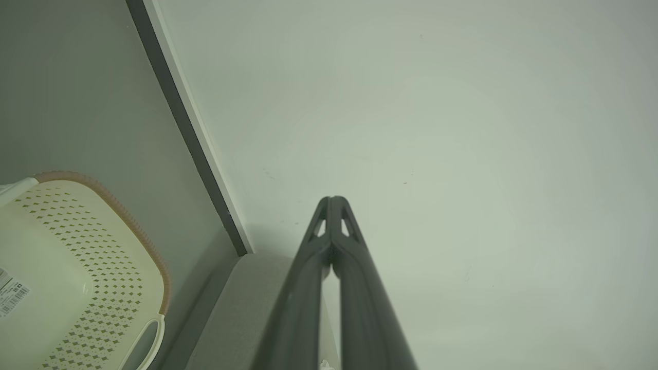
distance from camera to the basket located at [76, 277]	15.3 inches
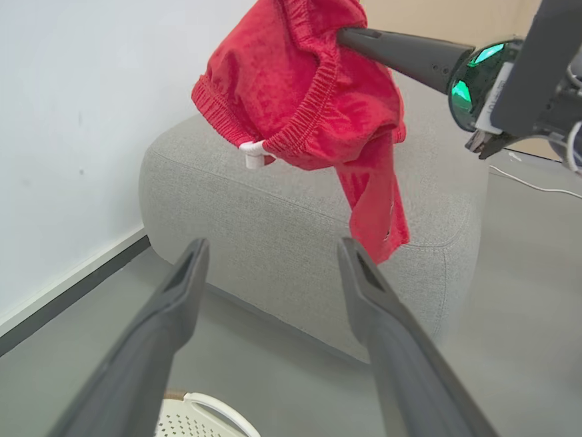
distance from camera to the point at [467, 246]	16.5 inches
